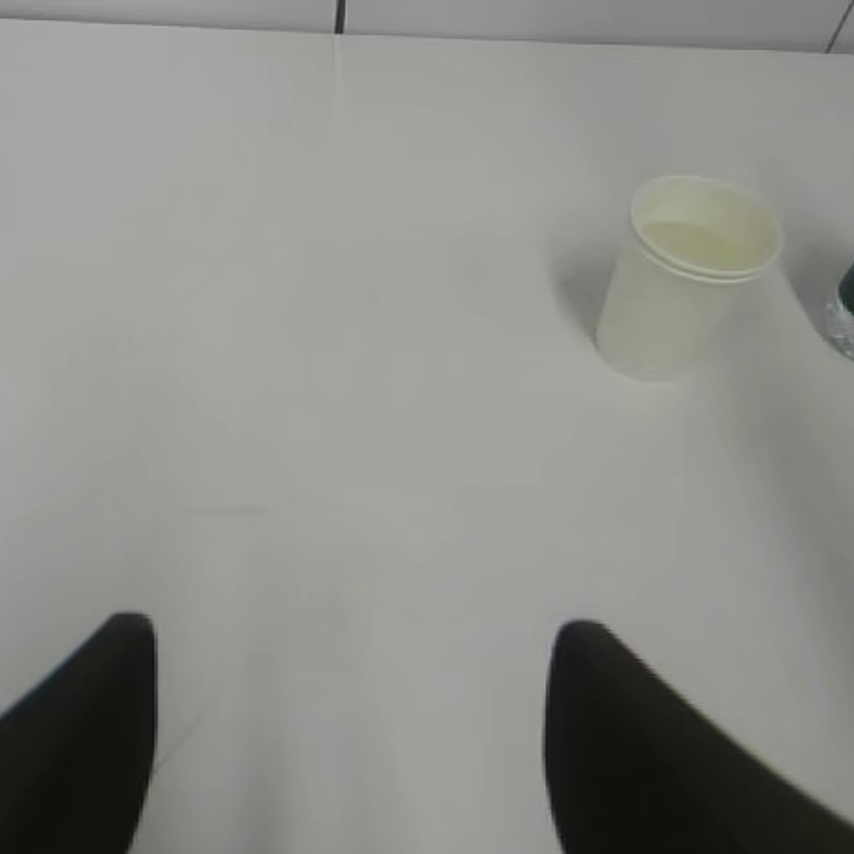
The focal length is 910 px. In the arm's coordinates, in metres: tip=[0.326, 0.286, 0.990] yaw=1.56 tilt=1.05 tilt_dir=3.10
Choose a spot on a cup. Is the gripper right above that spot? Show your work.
Cup: pixel (702, 242)
Going straight down, the gripper lands: below the picture
Offset right in the picture ≈ 0.182 m
Offset up in the picture ≈ 0.304 m
Picture right, in the arm's axes = (cos(yaw), sin(yaw)) = (cos(1.56), sin(1.56)) = (0.011, 1.000)
Picture up, in the arm's axes = (-sin(yaw), cos(yaw)) = (-1.000, 0.011)
Move = offset right × picture right + offset up × picture up = 0.182 × (0.011, 1.000) + 0.304 × (-1.000, 0.011) = (-0.302, 0.185) m
Goal = tip + move = (0.326, 0.286) + (-0.302, 0.185) = (0.024, 0.471) m
Length of the move = √((-0.302)² + 0.185²) = 0.354 m
Lined up (within 0.02 m)? 0.354 ≥ 0.02, so no
